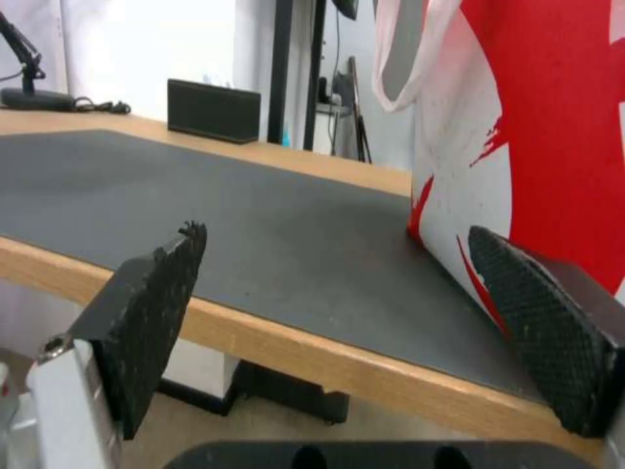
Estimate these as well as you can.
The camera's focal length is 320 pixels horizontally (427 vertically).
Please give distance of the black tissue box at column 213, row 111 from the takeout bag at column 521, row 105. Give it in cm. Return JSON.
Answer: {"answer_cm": 71.3}
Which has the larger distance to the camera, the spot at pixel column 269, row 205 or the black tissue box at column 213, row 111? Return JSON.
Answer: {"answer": "black tissue box at column 213, row 111"}
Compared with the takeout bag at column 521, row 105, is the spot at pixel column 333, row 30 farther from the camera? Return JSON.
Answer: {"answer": true}
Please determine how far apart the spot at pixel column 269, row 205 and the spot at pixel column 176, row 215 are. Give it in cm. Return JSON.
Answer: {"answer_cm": 12.0}
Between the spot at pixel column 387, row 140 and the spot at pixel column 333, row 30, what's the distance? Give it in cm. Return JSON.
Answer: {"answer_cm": 87.6}
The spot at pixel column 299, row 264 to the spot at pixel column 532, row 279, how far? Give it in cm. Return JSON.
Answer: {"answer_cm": 23.1}
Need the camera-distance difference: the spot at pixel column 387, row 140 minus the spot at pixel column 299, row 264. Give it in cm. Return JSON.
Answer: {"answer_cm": 263.4}
